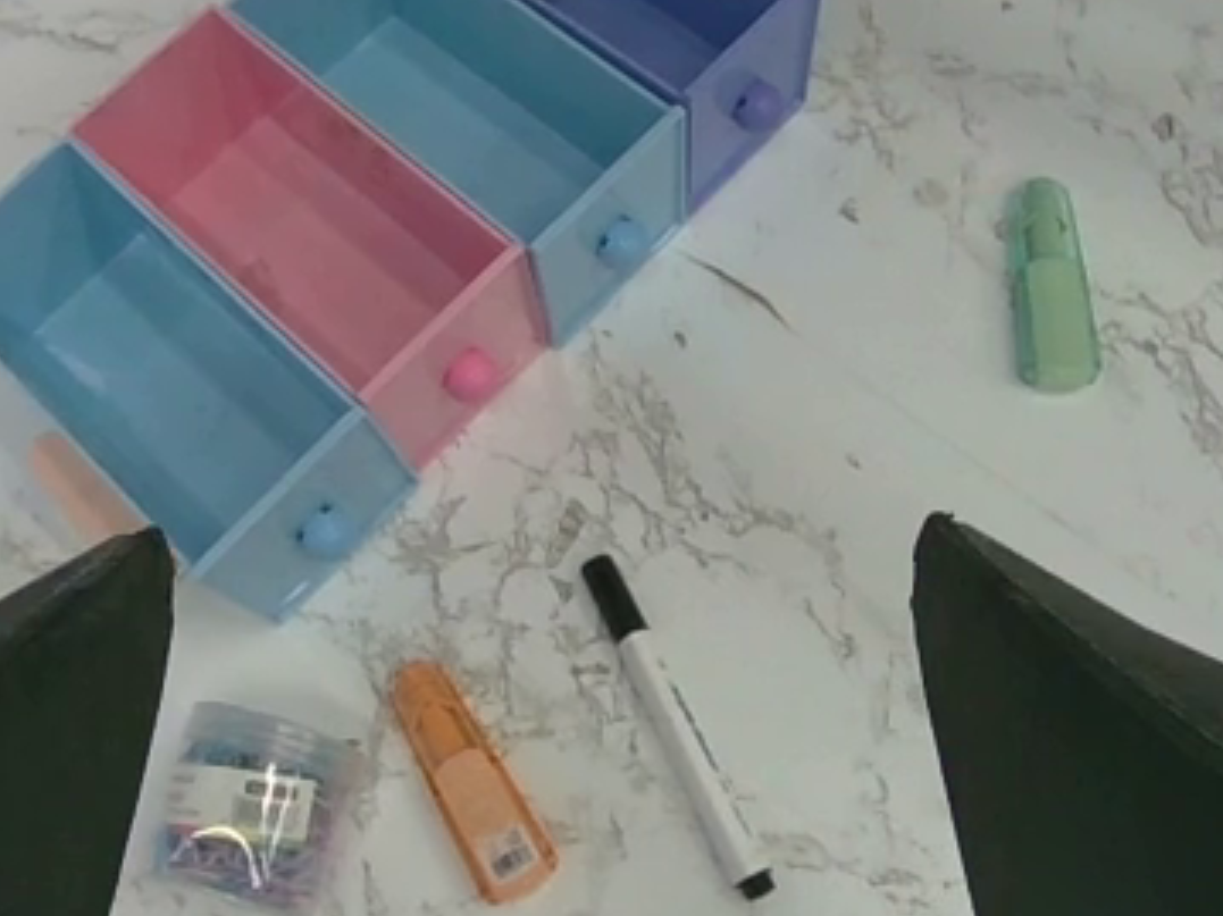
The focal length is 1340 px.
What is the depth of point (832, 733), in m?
0.442
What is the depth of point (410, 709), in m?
0.449
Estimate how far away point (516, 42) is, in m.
0.512
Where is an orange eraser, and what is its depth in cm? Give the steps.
Location: (478, 778)
Edge pixels: (410, 662), (528, 892)
Size in the image = √((528 − 410)² + (892 − 662)²) = 259 px
Real size ≈ 8.4 cm
Depth = focal length × real size / size in the image = 1340 × 8.4 / 259 = 43.5 cm
